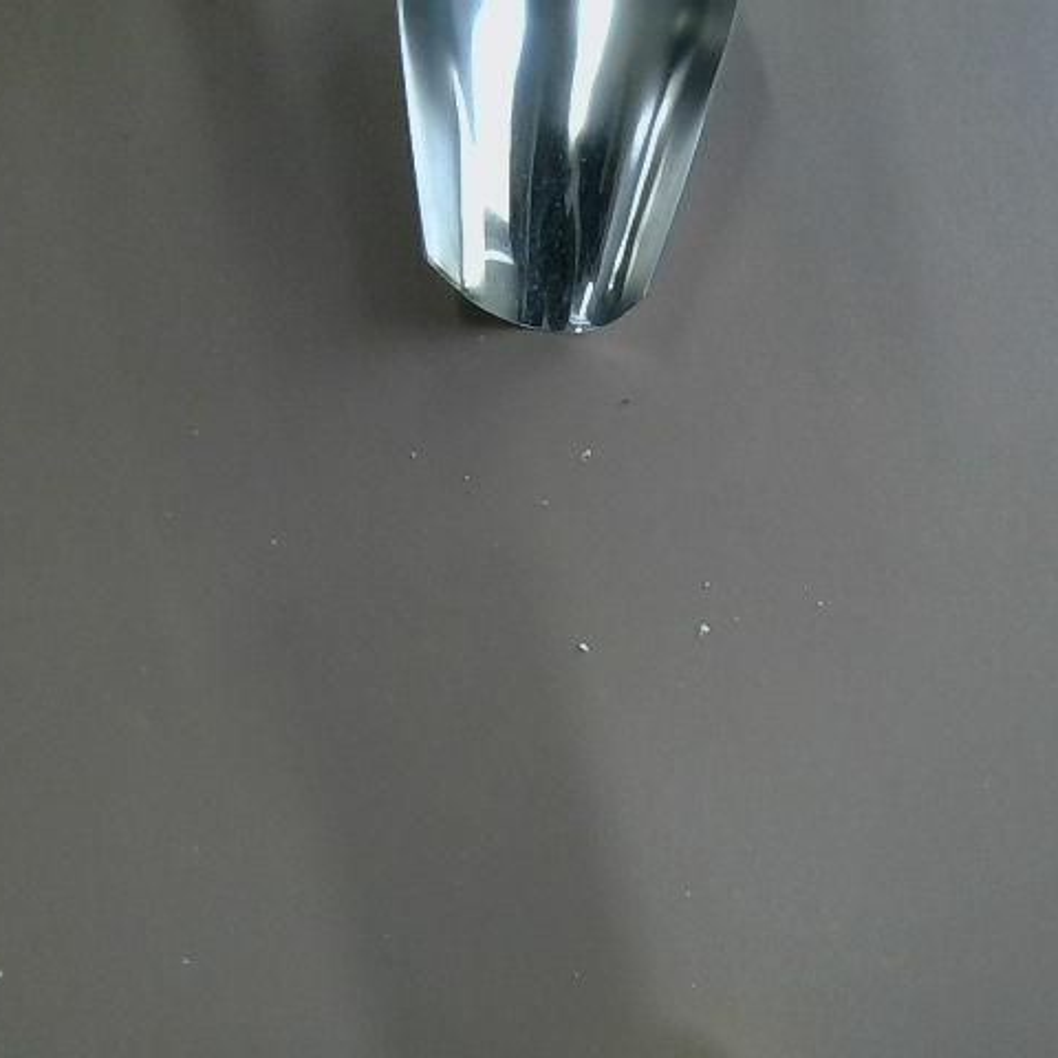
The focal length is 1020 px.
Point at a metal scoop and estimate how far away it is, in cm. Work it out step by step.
Position in the image: (554, 109)
Opposite edges: (415, 165), (688, 165)
Size in the image = 688 - 415 = 273 px
Physical size ≈ 8.0 cm
Distance from the camera = focal length × physical size / size in the image = 1020 × 8.0 / 273 = 29.9 cm
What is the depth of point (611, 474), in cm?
32.8
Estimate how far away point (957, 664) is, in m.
0.33
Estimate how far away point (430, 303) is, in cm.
32.7
